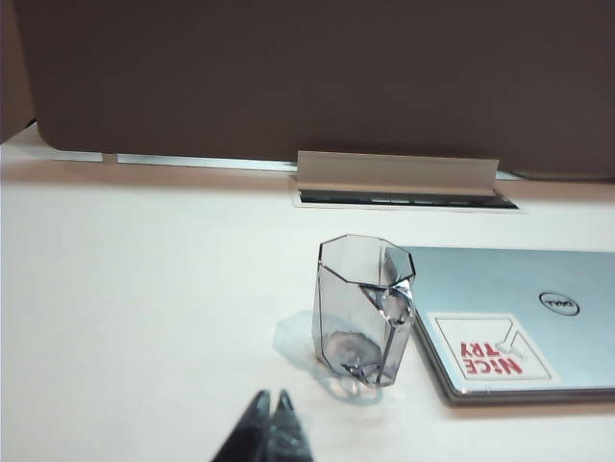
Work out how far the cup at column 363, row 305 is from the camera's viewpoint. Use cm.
about 31.8 cm
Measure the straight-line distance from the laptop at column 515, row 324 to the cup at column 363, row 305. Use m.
about 0.195 m
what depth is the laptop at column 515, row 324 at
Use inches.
about 16.8 in
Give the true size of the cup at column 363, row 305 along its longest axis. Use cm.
about 11.8 cm
